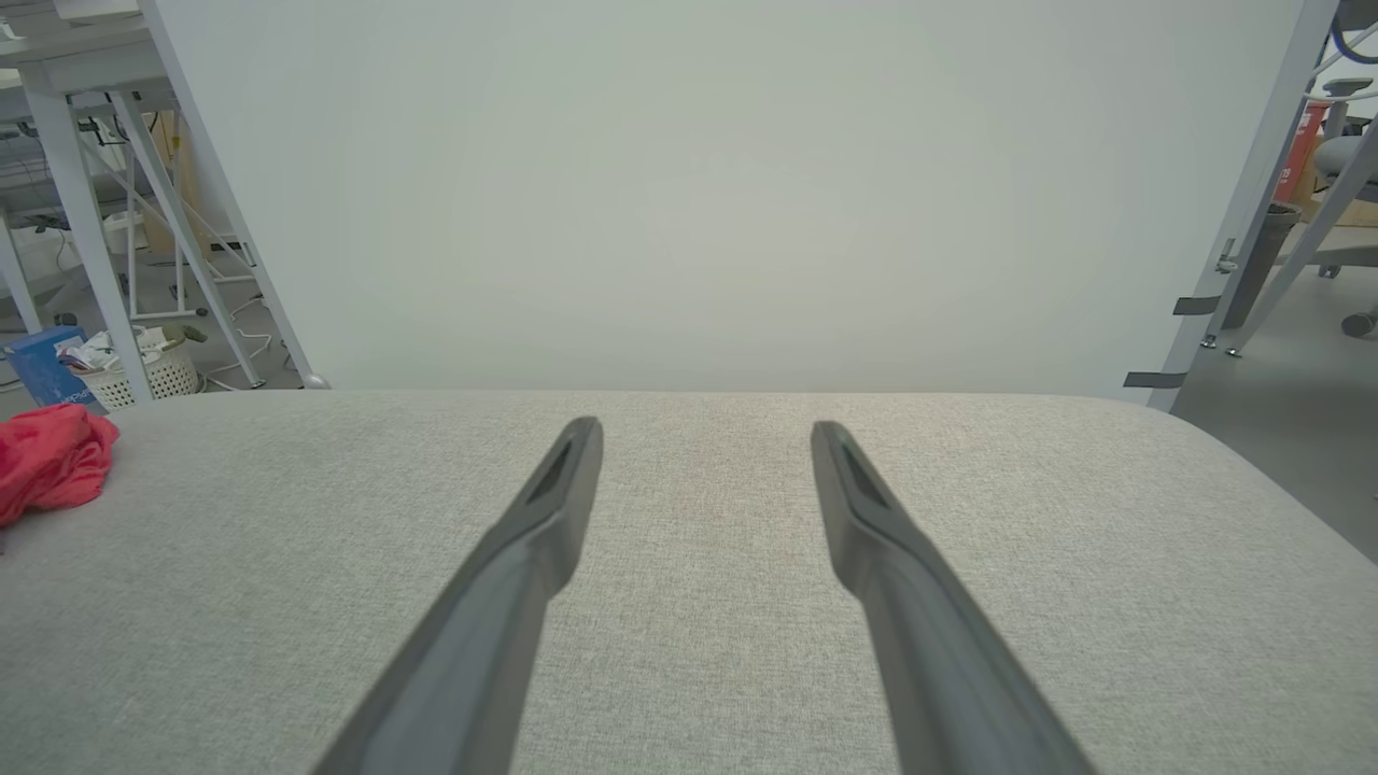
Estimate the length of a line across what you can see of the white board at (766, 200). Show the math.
True span ~ 114.4 cm
Opposite edges: (237, 200), (1227, 200)
Span in pixels = 1227 - 237 = 990 px
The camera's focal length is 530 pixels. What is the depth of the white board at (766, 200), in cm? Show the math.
Depth = focal length * true span / span in pixels = 530 * 114.4 / 990 = 61.2 cm
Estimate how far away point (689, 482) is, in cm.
35.1
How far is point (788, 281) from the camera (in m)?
0.606
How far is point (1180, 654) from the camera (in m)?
0.230
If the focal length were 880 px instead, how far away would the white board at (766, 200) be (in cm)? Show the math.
Depth = focal length * true span / span in pixels = 880 * 114.4 / 990 = 101.7 cm
